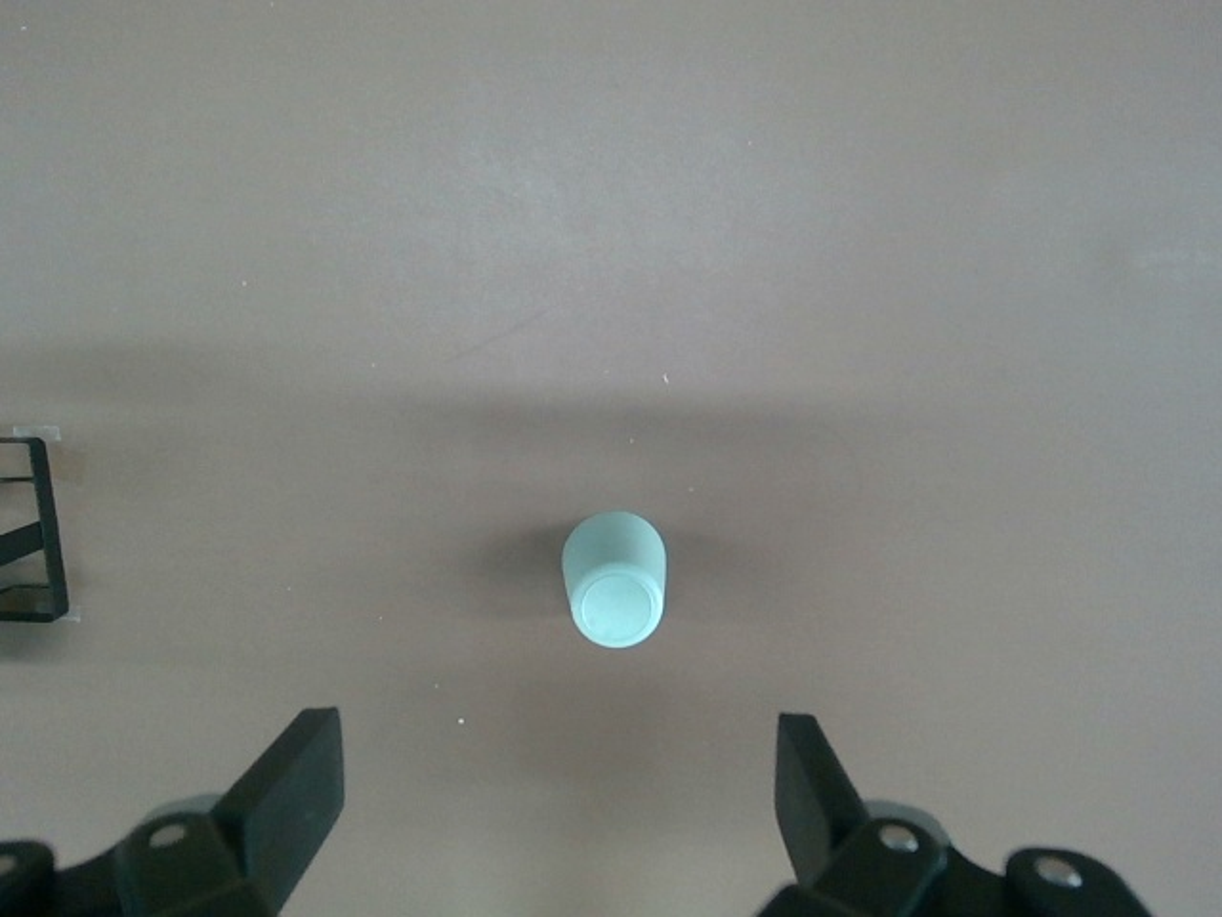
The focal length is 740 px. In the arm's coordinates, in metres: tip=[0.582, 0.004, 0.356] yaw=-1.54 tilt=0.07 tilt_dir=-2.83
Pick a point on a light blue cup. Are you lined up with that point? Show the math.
Light blue cup: pixel (613, 558)
Spot straight below the gripper: (585, 454)
Error right in the image ≈ 0.017 m
Error up in the image ≈ -0.053 m
Image right, in the arm's axes = (cos(yaw), sin(yaw)) = (cos(-1.54), sin(-1.54)) = (0.031, -1.000)
Image up, in the arm's axes = (-sin(yaw), cos(yaw)) = (1.000, 0.031)
Move = error right × image right + error up × image up = 0.017 × (0.031, -1.000) + (-0.053) × (1.000, 0.031) = (-0.052, -0.019) m
Goal = tip + move = (0.582, 0.004) + (-0.052, -0.019) = (0.530, -0.015) m
Length of the move = √((-0.052)² + (-0.019)²) = 0.055 m
Lined up (within 0.02 m)? 0.055 ≥ 0.02, so no
